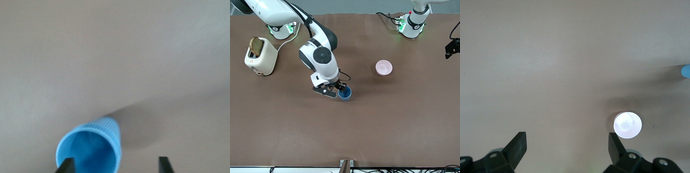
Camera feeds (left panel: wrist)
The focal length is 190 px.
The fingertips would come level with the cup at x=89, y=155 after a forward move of 14.8 cm.
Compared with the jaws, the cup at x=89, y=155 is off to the left.
